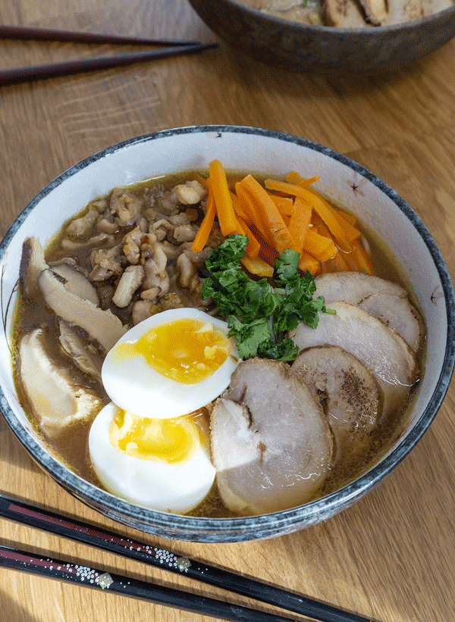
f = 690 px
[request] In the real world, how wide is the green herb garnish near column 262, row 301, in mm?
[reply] Around 46 mm
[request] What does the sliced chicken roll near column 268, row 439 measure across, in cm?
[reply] Around 4.8 cm
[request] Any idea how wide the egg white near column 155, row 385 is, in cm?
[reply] Around 4.1 cm
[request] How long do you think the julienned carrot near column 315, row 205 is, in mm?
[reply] Around 48 mm
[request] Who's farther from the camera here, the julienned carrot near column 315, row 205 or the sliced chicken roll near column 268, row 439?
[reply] The julienned carrot
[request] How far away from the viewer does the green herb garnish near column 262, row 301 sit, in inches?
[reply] Around 11.5 in
